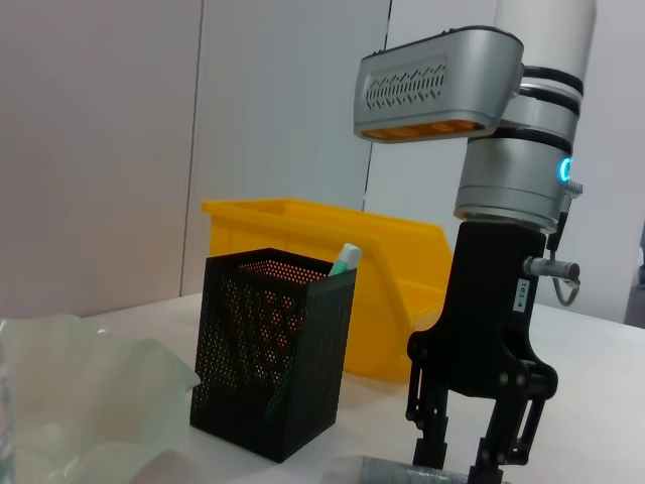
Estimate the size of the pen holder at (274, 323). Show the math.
Physical span: about 13.5 cm
Edge pixels: (255, 452), (283, 252)
Span in the image = sqrt((283 - 255)^2 + (452 - 252)^2) = 202 px
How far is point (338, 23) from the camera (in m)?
0.842
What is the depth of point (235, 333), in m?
0.371
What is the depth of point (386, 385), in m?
0.501
